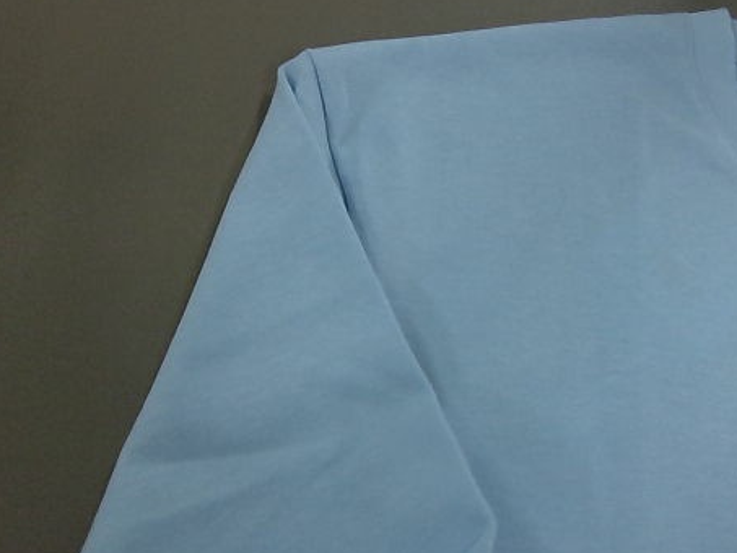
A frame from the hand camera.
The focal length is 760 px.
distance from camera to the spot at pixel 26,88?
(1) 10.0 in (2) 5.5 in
(1) 10.0 in
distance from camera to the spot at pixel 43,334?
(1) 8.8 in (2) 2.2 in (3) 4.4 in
(1) 8.8 in
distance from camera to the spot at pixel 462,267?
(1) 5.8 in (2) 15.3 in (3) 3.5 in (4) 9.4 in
(4) 9.4 in
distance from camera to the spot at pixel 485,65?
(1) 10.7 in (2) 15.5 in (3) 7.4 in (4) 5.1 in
(1) 10.7 in
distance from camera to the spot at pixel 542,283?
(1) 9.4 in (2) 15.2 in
(1) 9.4 in
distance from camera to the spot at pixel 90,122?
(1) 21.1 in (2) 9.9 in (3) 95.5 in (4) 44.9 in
(2) 9.9 in
